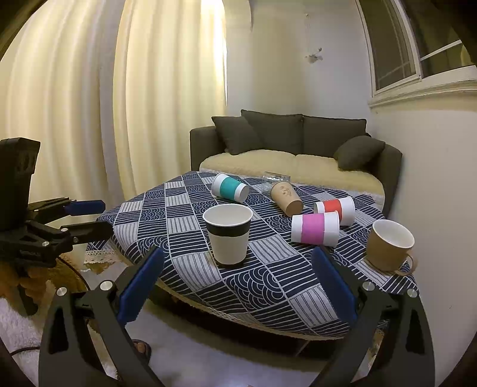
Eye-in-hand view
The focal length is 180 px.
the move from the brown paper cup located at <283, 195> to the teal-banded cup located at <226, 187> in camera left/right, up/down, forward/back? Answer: Left: 5.9 inches, up: 0.9 inches, forward: 2.5 inches
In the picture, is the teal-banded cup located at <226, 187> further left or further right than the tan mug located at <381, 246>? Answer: Left
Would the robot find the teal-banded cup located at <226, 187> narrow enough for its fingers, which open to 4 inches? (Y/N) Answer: Y
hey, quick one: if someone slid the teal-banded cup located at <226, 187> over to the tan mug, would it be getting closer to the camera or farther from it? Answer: Closer
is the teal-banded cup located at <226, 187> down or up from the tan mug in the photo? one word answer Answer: Up
